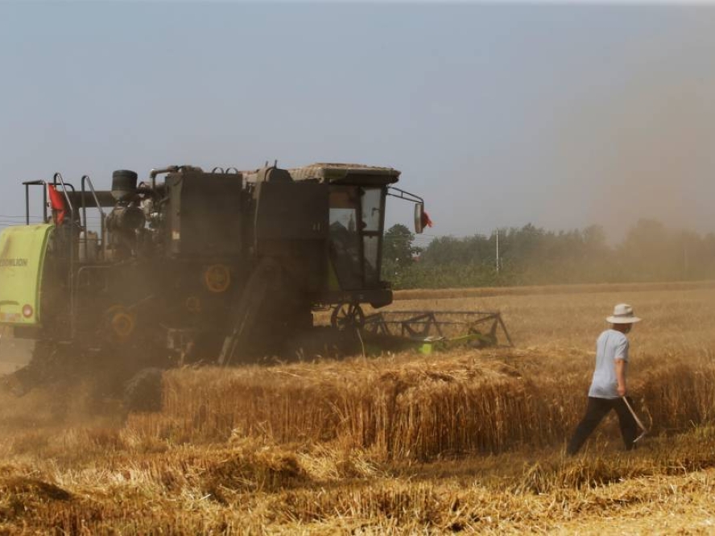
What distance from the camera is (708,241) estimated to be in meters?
23.8

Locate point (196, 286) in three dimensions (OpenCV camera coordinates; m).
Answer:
(-1.96, 0.23, 10.58)

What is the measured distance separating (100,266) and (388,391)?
424 centimetres

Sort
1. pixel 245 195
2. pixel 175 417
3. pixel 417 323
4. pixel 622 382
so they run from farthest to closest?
pixel 417 323 > pixel 245 195 > pixel 175 417 > pixel 622 382

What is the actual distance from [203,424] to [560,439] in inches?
140

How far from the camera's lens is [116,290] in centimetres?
1038

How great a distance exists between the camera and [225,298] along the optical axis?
10.7m

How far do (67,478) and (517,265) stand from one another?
38.7 meters

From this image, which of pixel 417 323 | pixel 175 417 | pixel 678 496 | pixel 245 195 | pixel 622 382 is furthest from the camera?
pixel 417 323

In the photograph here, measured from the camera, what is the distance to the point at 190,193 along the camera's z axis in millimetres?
10338

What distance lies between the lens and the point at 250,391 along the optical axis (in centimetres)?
851

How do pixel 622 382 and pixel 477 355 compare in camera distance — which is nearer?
pixel 622 382

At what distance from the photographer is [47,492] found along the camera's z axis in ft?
19.4

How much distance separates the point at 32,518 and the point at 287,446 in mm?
2848

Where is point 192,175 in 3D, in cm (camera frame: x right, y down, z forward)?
(-197, -111, 1035)

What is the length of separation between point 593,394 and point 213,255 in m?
4.89

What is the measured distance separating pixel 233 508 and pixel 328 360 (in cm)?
426

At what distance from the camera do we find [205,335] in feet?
34.6

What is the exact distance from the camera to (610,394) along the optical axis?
305 inches

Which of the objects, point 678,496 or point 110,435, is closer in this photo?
point 678,496

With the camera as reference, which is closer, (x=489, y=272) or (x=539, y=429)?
(x=539, y=429)

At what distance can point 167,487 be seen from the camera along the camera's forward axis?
627 centimetres

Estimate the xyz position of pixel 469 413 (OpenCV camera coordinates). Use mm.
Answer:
(1033, 1346, 8065)
